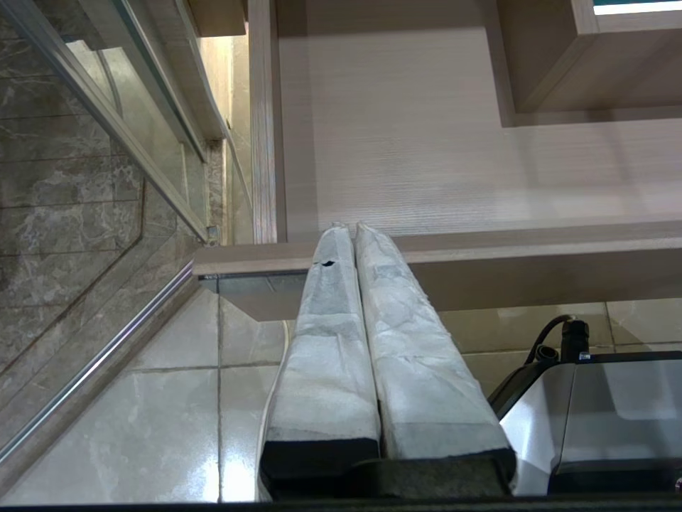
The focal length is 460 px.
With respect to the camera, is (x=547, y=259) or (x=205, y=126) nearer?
(x=547, y=259)

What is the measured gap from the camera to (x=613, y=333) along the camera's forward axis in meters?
0.709

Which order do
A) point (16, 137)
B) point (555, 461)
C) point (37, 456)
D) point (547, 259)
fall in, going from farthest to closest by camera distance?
point (16, 137), point (37, 456), point (555, 461), point (547, 259)

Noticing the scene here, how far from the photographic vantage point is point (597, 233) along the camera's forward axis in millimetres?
253

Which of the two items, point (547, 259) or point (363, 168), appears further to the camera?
point (363, 168)

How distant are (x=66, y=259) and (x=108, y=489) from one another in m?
0.338

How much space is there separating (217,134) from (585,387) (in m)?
0.587

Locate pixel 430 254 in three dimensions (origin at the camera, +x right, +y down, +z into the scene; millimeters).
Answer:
(46, 0, 243)

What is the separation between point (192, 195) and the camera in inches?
24.82

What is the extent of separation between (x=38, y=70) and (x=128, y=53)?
1.392ft

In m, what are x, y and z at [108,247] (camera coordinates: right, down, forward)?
(-0.358, -0.013, 0.678)

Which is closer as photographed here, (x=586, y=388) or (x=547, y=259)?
(x=547, y=259)

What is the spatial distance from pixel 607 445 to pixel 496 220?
232mm

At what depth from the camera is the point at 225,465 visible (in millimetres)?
622

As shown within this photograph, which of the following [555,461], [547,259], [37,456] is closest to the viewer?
[547,259]

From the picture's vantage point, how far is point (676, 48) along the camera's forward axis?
0.421m

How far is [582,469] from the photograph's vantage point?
1.412ft

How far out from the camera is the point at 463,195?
47.4cm

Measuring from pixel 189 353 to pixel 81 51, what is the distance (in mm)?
452

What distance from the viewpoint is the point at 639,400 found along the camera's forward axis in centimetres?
44.6

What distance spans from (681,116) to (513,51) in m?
0.194

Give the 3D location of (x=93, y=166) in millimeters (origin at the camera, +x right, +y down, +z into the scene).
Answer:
(-403, -144, 716)

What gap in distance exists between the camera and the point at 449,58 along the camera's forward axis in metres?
0.511
